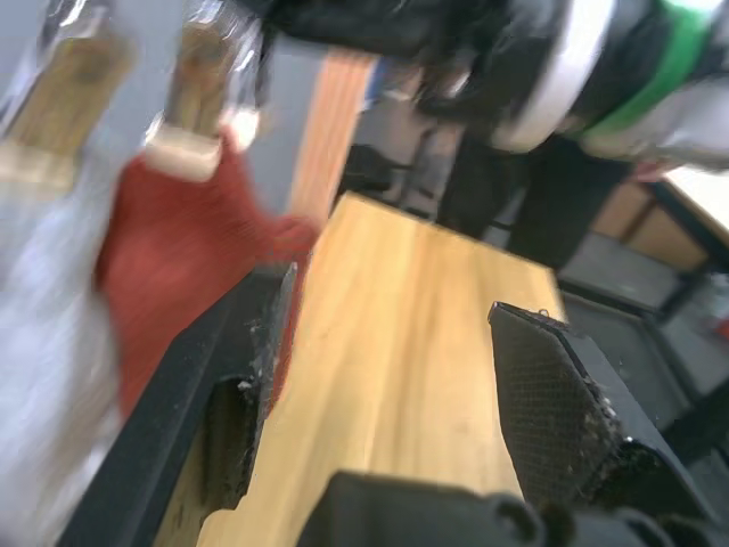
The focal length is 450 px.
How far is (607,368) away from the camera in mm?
71

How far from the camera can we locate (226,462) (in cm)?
6.6

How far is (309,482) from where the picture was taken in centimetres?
29.1

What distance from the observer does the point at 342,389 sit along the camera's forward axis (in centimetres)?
35.3

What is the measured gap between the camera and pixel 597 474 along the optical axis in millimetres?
62

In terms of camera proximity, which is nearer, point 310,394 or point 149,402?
point 149,402

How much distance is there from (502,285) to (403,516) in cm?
45.8

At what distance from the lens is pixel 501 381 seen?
9.4 centimetres

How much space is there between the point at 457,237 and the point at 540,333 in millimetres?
471

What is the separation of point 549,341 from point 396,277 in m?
0.393

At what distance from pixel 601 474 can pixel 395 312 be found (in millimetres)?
367

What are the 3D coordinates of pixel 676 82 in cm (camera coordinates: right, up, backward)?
(9.7, 5.9, -13.8)

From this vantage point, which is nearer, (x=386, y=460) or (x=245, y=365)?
(x=245, y=365)

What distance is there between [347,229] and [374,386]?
0.761 ft

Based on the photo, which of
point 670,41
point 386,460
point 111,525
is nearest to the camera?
point 111,525

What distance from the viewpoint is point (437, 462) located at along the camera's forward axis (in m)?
0.312

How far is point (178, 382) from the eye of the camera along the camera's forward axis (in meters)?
0.060

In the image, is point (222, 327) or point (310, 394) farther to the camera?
point (310, 394)

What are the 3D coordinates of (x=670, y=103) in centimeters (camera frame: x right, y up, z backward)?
(9.9, 5.5, -14.4)

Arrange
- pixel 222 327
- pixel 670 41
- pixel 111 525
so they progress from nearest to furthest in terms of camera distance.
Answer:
pixel 111 525 < pixel 222 327 < pixel 670 41

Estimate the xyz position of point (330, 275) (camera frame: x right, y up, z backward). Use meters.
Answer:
(-0.034, -0.004, -0.465)

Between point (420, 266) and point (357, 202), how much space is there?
15.7cm

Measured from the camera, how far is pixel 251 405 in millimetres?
63
